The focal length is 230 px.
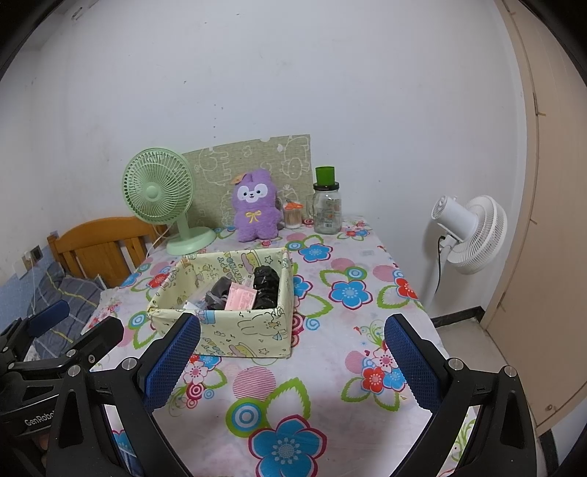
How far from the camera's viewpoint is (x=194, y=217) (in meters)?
0.765

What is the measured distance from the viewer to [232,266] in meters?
0.392

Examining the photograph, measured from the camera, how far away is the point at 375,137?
631mm

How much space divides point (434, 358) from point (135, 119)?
95.2 centimetres

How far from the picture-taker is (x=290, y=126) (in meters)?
0.625

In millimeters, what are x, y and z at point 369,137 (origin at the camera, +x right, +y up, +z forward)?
(251, 369, 632)

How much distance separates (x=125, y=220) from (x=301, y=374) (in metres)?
0.865

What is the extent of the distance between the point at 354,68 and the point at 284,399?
83.5 centimetres

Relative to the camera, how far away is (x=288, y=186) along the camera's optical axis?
2.357ft

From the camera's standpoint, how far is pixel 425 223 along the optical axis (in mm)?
767

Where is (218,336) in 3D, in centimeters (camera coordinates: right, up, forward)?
(-9.6, -11.2, 27.2)

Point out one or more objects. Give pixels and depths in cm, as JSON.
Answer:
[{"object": "purple plush bunny", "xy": [255, 206], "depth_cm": 62.7}, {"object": "pale yellow cartoon-print fabric box", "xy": [242, 338], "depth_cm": 27.0}, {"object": "white floor fan", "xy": [466, 235], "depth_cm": 57.7}]

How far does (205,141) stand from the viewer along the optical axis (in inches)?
25.17

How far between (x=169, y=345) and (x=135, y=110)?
890 millimetres

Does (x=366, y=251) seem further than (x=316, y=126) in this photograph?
No

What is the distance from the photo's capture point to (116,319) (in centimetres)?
11.2

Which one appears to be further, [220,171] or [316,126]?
[220,171]

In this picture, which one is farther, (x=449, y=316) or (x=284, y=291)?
(x=449, y=316)
